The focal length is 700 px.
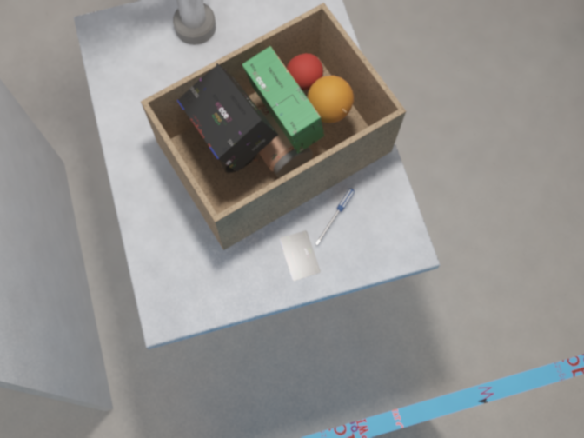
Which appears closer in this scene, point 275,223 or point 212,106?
point 212,106

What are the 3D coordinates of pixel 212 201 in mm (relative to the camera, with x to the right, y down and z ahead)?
(-152, -34, 1324)

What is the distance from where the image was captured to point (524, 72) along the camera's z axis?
217.9 centimetres

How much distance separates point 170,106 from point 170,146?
11.5cm

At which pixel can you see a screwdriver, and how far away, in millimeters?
[339, 209], 1312 millimeters

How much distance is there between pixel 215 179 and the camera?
1338 millimetres

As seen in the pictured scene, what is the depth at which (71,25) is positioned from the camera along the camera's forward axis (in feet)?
7.28

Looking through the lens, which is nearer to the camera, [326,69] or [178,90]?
[178,90]

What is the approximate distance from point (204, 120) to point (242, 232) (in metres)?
0.21

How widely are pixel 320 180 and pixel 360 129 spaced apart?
175mm

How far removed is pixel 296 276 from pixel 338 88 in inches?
13.70

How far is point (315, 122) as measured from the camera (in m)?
1.18

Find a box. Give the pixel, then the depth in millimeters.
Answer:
[284, 99], 1192 millimeters

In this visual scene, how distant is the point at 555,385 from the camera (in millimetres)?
1879

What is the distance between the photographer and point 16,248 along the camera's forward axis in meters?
1.38

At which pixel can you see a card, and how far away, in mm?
[300,255], 1294 mm

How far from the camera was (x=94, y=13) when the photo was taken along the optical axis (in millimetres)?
1458

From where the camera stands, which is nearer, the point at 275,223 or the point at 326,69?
the point at 275,223

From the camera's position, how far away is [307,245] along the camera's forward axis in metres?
1.30

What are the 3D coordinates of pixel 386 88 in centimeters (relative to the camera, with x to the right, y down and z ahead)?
(16.4, -22.7, 121.6)
